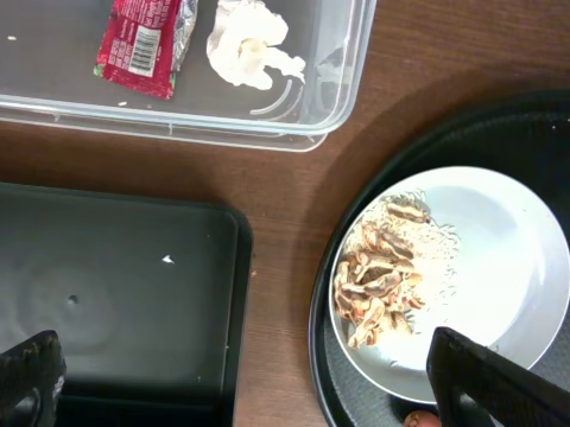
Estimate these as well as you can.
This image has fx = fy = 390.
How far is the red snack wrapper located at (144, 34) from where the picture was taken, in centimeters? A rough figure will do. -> 25
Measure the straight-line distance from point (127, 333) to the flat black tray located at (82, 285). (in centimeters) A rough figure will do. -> 5
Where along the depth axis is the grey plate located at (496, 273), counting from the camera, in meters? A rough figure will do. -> 0.32
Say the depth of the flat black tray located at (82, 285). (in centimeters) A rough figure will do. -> 29
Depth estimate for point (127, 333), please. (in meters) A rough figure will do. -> 0.30
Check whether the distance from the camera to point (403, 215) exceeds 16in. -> no
